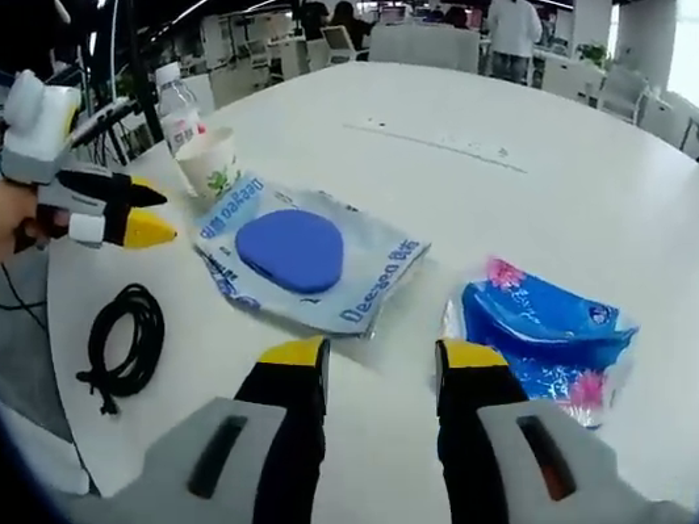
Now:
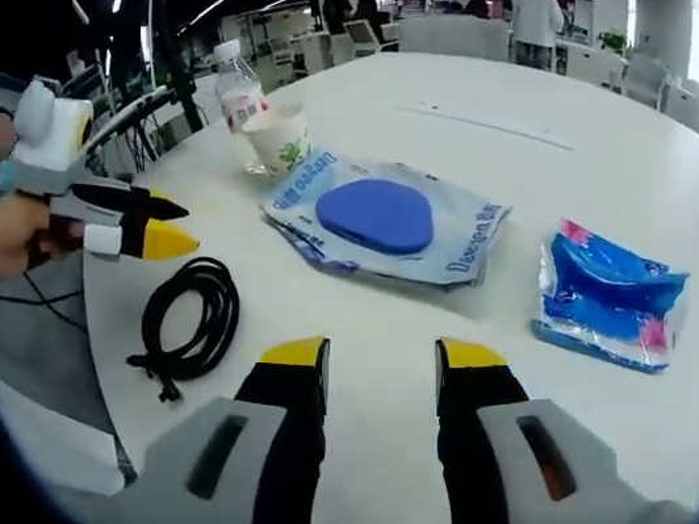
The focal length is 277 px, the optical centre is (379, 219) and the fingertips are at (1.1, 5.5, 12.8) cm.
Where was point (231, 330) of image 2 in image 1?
[157, 355]
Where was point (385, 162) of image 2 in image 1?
[309, 190]
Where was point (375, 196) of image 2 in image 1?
[291, 228]
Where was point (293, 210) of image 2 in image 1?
[216, 240]
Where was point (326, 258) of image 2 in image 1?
[236, 293]
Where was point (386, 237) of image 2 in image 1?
[293, 274]
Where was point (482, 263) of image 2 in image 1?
[375, 314]
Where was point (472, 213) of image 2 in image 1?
[386, 251]
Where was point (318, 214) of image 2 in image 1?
[237, 246]
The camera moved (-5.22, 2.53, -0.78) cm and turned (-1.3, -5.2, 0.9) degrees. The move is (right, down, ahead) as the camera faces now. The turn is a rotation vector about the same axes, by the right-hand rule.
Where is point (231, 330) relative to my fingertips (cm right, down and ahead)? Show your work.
Match in image 1: (157, 355)
Lens distortion: too large to triangulate
Estimated depth ≈ 16.9 cm
Right of the camera ≈ -10.8 cm
Down from the camera ≈ 8.1 cm
Offset = (right, down, depth) - fingertips = (-10.8, 8.1, 16.9) - (1.1, 5.5, 12.8) = (-11.9, 2.6, 4.1) cm
Between the fingers? no
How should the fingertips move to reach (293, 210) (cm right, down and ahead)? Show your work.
Match in image 1: (216, 240)
Lens distortion: too large to triangulate
Estimated depth ≈ 25.4 cm
Right of the camera ≈ -8.2 cm
Down from the camera ≈ -0.8 cm
Offset = (right, down, depth) - fingertips = (-8.2, -0.8, 25.4) - (1.1, 5.5, 12.8) = (-9.3, -6.3, 12.6) cm
Between the fingers? no
